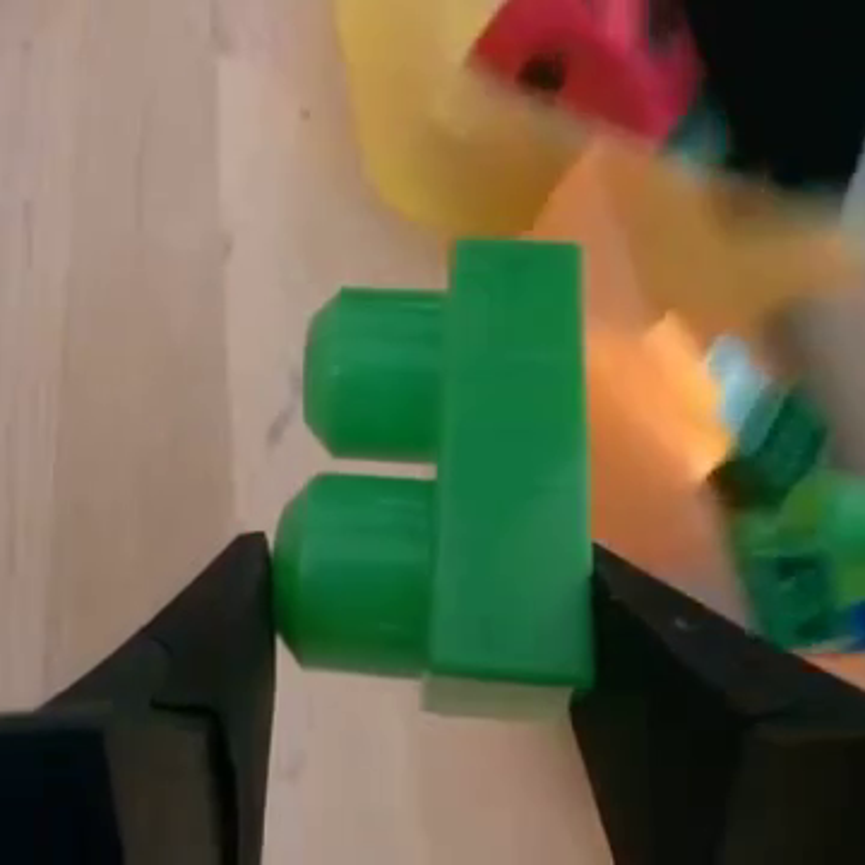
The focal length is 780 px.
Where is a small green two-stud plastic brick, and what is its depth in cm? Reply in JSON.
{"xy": [433, 568], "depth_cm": 9.5}
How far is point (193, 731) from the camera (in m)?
0.06
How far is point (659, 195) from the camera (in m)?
0.29
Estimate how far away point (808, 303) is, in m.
0.37
